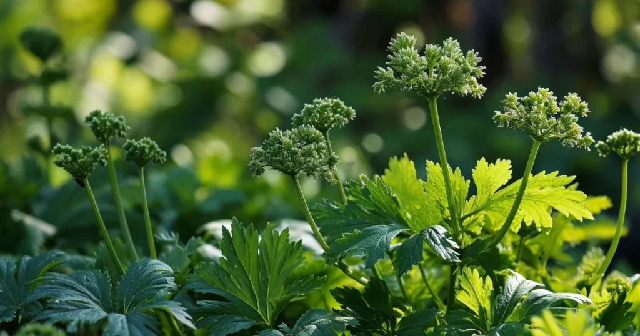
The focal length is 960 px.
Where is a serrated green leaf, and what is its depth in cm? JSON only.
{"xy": [107, 308], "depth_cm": 45.8}
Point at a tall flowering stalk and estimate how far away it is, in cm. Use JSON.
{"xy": [541, 131], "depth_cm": 46.1}
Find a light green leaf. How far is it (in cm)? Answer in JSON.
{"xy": [248, 280], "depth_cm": 48.4}
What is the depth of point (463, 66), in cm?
46.8
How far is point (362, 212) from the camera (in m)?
0.486
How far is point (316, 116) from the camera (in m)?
0.492
